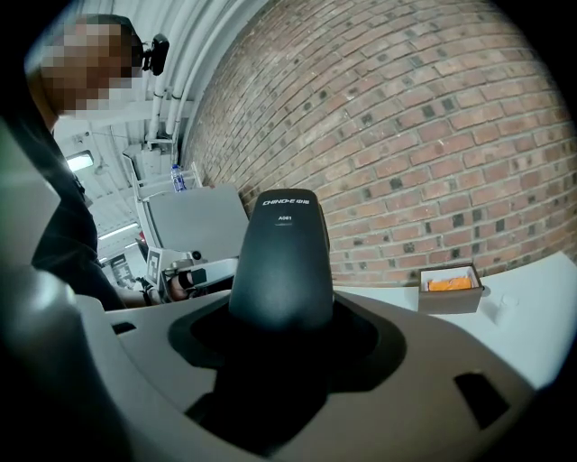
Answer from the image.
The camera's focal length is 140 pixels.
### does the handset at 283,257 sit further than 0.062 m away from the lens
yep

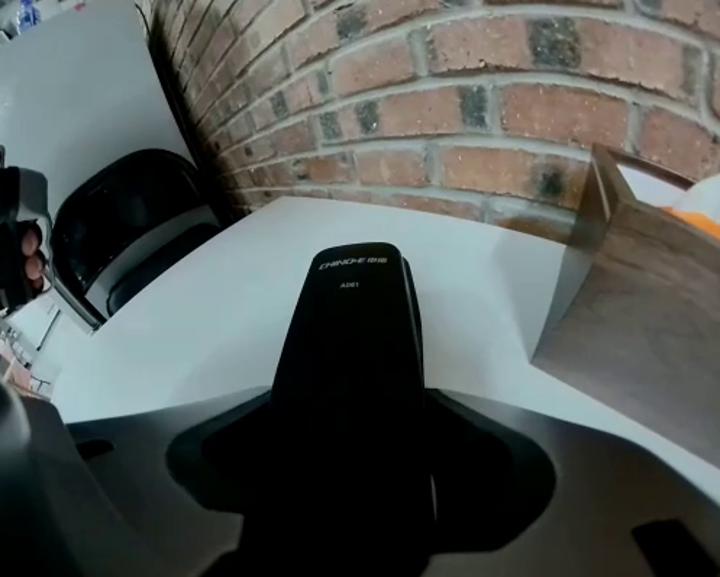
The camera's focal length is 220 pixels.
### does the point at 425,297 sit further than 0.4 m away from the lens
nope

